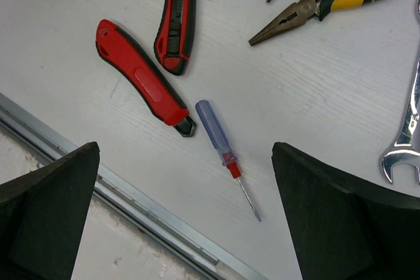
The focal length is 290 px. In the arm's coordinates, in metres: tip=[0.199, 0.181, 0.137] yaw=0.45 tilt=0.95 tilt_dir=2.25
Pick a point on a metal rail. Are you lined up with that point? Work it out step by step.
Metal rail: at (132, 195)
Spot straight below the gripper: (230, 138)
Error right in the image ≈ -0.111 m
Error up in the image ≈ -0.064 m
Image right, in the arm's axes = (cos(yaw), sin(yaw)) = (cos(0.45), sin(0.45)) = (0.900, 0.435)
Image up, in the arm's axes = (-sin(yaw), cos(yaw)) = (-0.435, 0.900)
Move = error right · image right + error up · image up = -0.111 · (0.900, 0.435) + (-0.064) · (-0.435, 0.900) = (-0.072, -0.106) m
Target = tip + move = (0.199, 0.181) + (-0.072, -0.106) = (0.127, 0.075) m
Distance to move = √((-0.072)² + (-0.106)²) = 0.128 m
Lined up (within 0.02 m)? 0.128 ≥ 0.02, so no
